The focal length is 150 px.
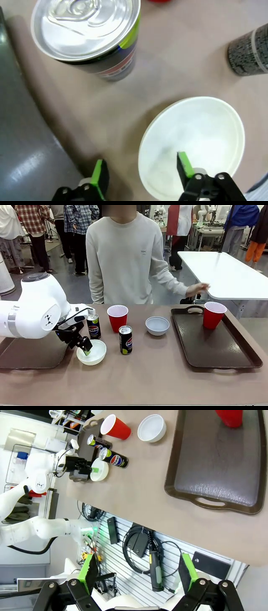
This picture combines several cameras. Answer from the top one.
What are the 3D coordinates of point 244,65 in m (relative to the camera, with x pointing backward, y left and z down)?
(-0.155, -0.150, -0.050)

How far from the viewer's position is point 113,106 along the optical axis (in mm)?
163

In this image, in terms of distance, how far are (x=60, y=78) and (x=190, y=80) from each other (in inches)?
5.96

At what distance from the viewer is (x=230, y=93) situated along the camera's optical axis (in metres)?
0.19

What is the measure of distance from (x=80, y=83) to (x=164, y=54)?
0.10 m

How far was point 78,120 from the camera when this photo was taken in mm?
159

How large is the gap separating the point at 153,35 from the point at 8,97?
189 millimetres

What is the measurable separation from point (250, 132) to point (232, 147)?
0.10 metres

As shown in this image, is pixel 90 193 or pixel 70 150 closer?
pixel 90 193

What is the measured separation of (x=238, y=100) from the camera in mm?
190

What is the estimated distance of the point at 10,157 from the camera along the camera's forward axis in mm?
143

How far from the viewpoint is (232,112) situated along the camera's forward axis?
13.7 cm

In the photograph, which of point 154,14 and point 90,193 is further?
point 154,14

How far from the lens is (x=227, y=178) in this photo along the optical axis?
0.267ft

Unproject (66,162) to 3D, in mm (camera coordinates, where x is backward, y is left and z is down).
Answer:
(-159, 75, 69)

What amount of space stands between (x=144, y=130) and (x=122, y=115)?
0.03 m

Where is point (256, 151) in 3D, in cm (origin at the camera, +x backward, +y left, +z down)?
(-21.1, -24.5, 9.2)

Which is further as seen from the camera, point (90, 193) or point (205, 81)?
point (205, 81)

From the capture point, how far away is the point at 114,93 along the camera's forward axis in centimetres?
16.2

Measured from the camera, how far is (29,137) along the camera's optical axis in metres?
0.15

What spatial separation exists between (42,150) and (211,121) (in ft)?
0.64
